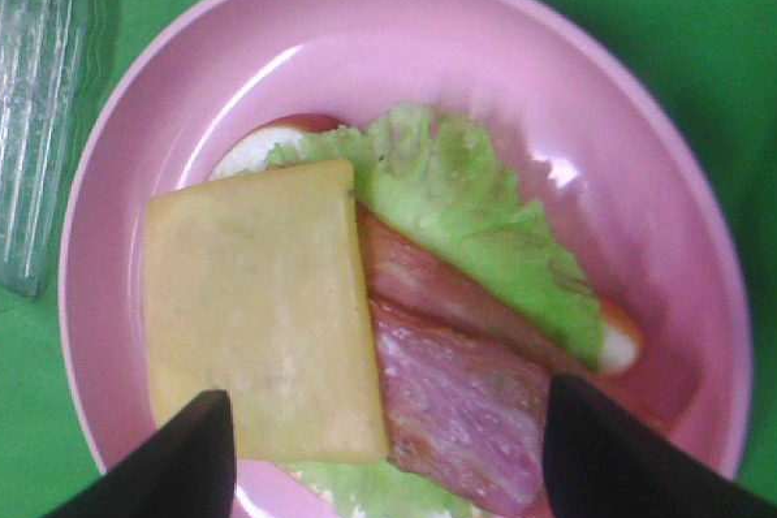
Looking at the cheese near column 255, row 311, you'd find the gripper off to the right in this shot.
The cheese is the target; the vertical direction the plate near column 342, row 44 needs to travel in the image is down.
